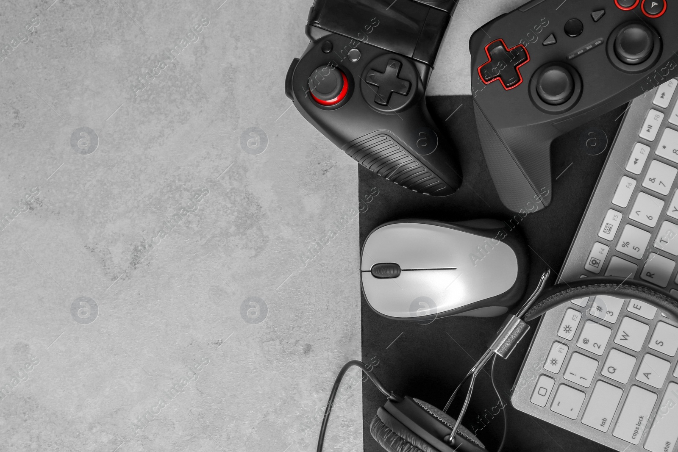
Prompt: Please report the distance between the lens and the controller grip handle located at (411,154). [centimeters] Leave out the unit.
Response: 33.8

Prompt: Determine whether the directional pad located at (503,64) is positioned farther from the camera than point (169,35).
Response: no

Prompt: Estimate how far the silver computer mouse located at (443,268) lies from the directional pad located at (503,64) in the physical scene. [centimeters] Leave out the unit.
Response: 11.7

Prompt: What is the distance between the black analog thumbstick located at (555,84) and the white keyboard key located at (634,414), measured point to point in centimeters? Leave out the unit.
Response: 18.2

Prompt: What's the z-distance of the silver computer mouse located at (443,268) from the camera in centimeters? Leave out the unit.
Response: 34.1

